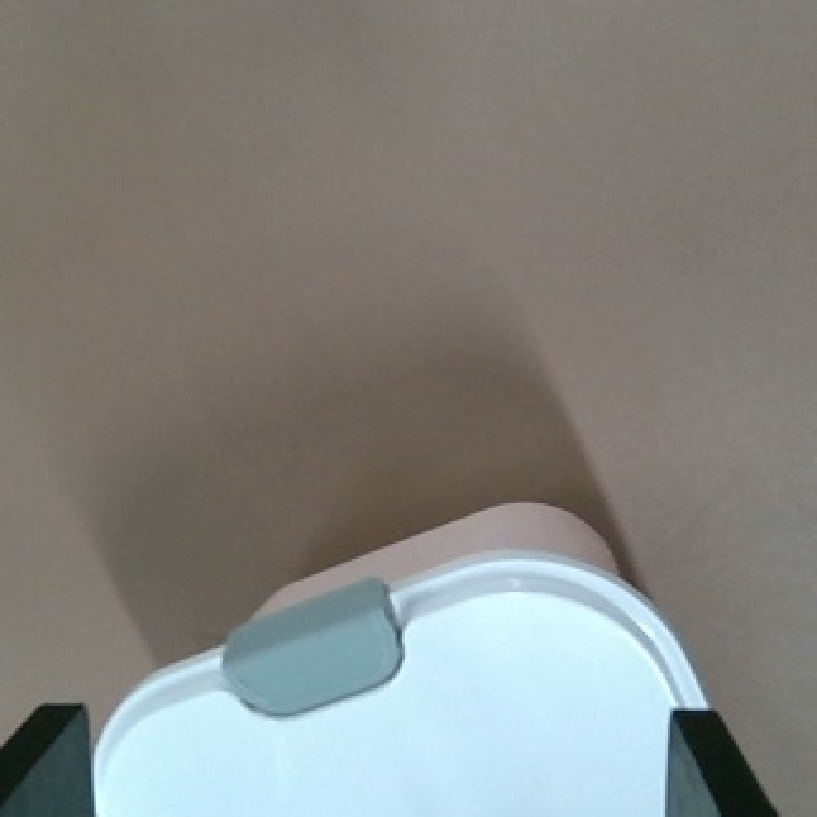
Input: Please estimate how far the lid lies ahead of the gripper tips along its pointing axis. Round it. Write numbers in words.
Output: eighteen centimetres
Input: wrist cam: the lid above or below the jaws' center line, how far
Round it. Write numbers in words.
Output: down ten centimetres
